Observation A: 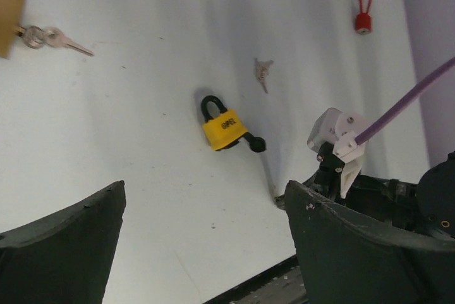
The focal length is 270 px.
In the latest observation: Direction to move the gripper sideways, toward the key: left.
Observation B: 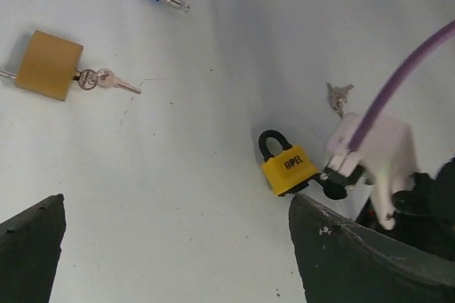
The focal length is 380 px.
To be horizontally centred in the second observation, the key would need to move right.
